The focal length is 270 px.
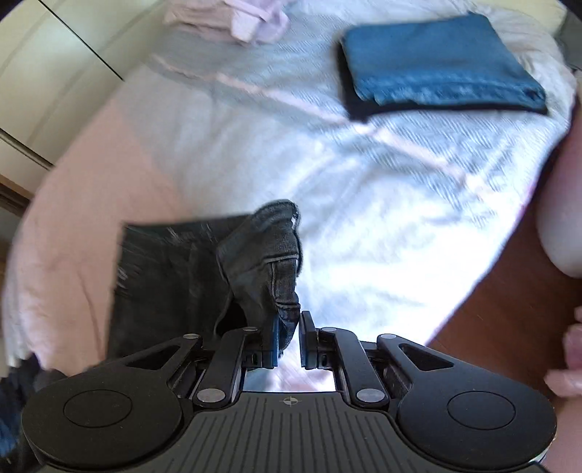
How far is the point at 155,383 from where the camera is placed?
0.179ft

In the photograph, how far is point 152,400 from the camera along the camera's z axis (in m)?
0.048
